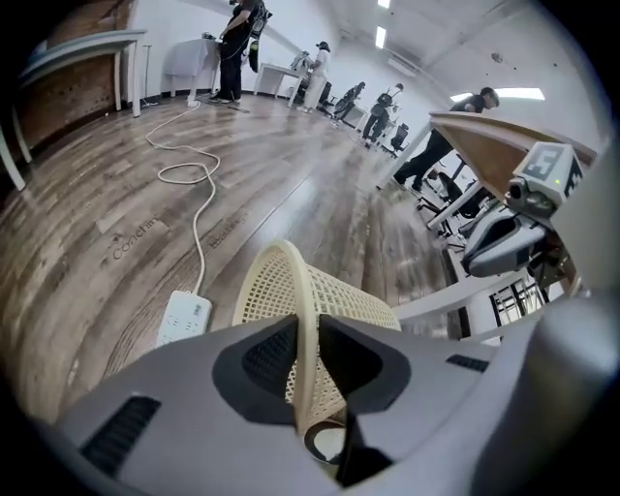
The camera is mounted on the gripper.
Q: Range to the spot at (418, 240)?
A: From the viewpoint of this photo, the spot at (418, 240) is 0.950 metres away.
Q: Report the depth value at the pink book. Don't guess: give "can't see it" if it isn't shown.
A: can't see it
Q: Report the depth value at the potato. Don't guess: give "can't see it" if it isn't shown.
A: can't see it
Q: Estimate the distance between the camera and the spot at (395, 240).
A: The camera sees the spot at (395, 240) at a depth of 0.784 metres.
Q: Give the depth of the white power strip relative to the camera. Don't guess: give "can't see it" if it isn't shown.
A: The white power strip appears at a camera distance of 0.222 metres.
